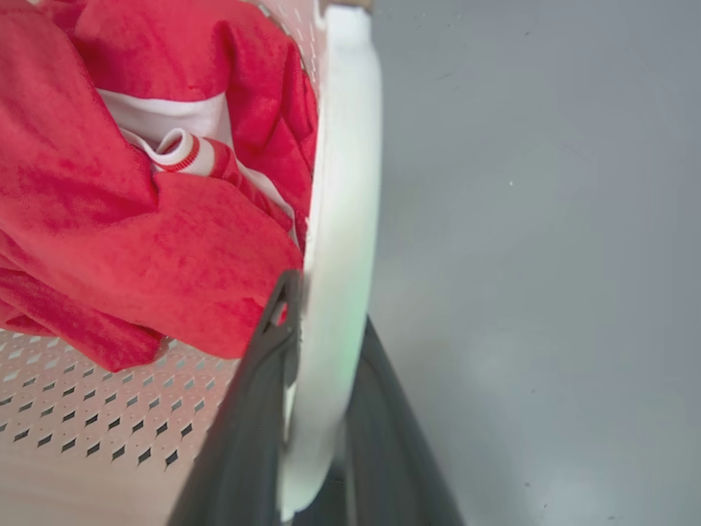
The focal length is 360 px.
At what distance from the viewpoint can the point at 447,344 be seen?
438mm

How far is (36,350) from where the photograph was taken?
0.621 ft

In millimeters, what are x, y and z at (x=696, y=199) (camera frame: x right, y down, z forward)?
(343, -63, 381)

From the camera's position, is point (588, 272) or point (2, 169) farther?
point (588, 272)

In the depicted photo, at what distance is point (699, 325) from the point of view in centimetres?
40.8

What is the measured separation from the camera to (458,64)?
372 millimetres

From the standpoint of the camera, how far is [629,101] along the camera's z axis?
1.206 ft

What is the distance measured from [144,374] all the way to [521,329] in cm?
38.6

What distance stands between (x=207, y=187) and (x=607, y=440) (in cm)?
52.5

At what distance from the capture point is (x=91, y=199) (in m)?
0.14

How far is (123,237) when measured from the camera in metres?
0.14

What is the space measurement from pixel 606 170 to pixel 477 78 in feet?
0.52

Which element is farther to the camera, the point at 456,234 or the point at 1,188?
the point at 456,234

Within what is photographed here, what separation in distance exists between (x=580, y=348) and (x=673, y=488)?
0.22m

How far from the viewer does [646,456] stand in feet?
1.46

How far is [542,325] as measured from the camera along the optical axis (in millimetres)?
423

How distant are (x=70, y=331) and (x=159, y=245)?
9.0cm

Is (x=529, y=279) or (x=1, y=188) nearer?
(x=1, y=188)

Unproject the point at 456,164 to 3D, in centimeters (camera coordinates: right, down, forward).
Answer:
(11.0, -10.4, 39.3)

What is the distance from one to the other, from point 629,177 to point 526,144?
0.11m

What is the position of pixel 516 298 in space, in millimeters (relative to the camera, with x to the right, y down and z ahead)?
(181, 39, 419)
